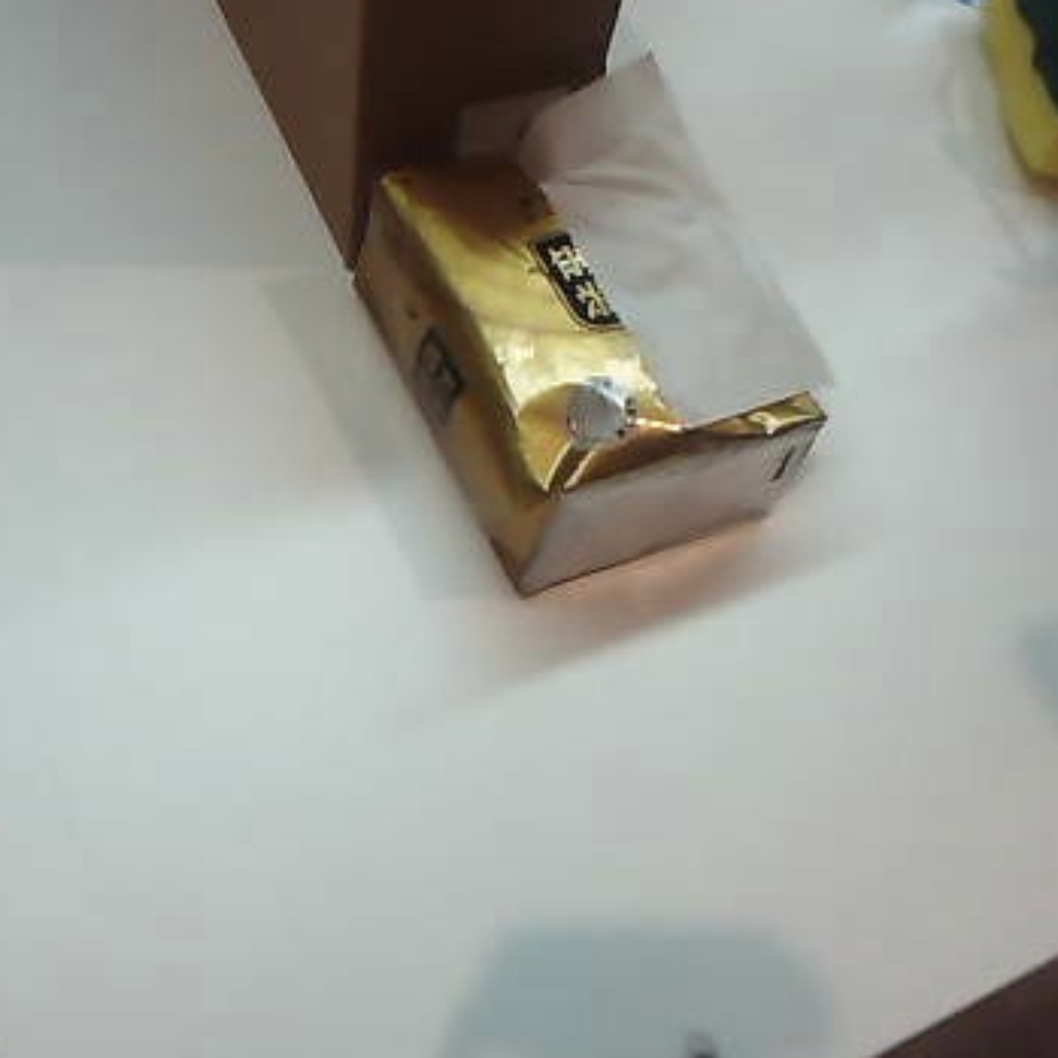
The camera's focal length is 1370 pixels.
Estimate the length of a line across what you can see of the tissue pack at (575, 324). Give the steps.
Real size: about 13.8 cm
Edge pixels: (491, 163), (688, 538)
Size in the image = sqrt((688 - 491)^2 + (538 - 163)^2) = 424 px
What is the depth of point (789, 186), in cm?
55.5
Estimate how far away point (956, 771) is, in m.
0.432
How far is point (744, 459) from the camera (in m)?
0.427
